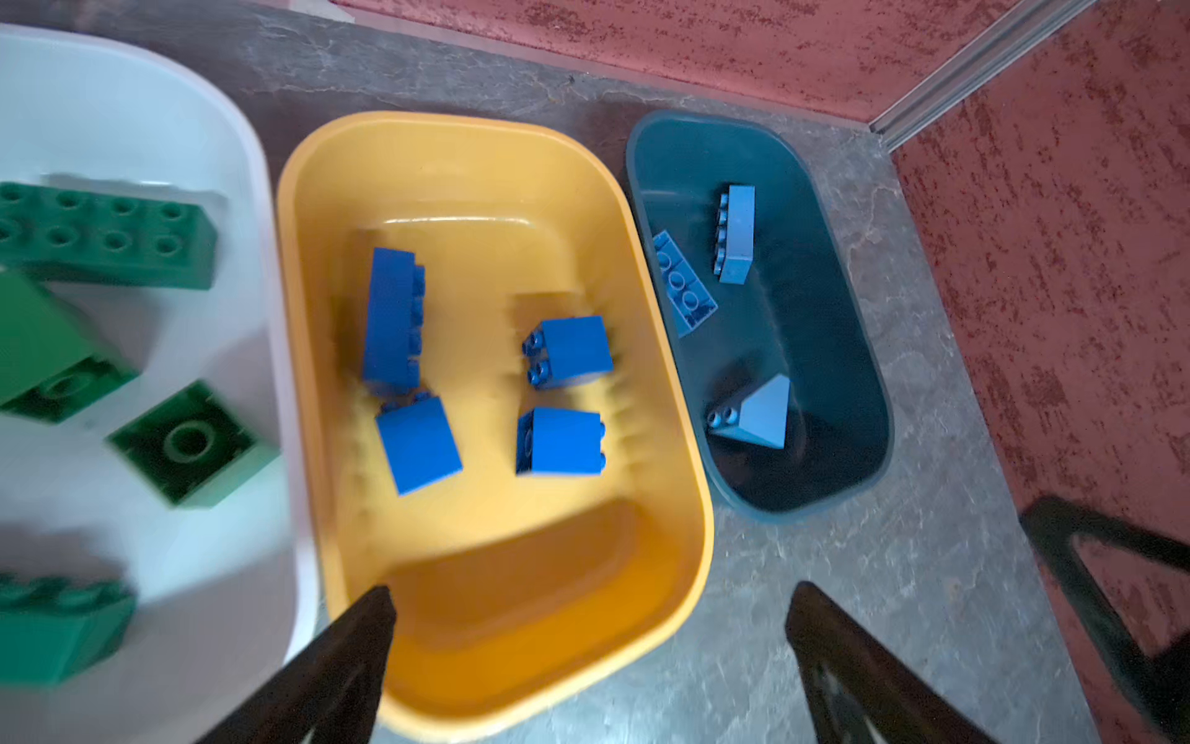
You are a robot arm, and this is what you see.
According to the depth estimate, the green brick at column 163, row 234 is 17.9 centimeters from the camera.
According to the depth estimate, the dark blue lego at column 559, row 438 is 21.8 centimeters from the camera.
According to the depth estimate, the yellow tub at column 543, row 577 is 22.7 centimeters from the camera.
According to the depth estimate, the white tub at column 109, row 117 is 16.9 centimeters from the camera.
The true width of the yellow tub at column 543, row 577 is 16.3 centimeters.
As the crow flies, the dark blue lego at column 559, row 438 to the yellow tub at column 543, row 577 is 7.3 centimeters.
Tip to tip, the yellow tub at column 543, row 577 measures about 24.5 centimeters.
